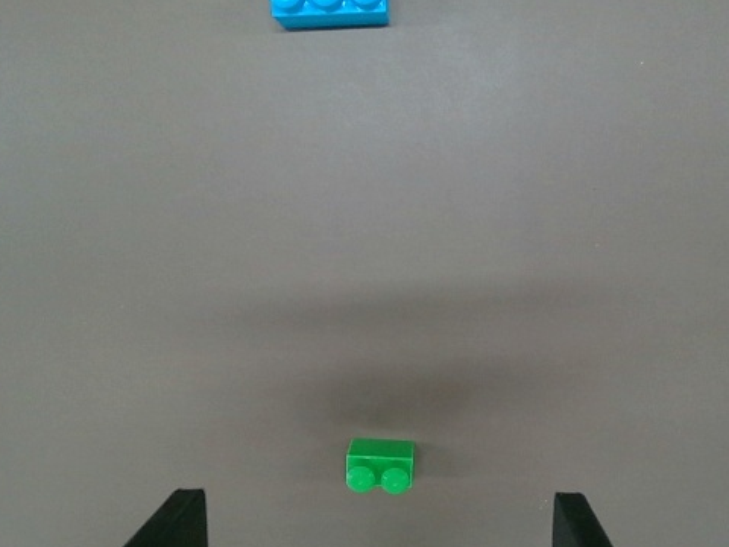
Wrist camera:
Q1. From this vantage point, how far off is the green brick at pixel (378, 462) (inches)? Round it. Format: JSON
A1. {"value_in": 22}

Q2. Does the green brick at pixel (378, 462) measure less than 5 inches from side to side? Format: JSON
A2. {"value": true}

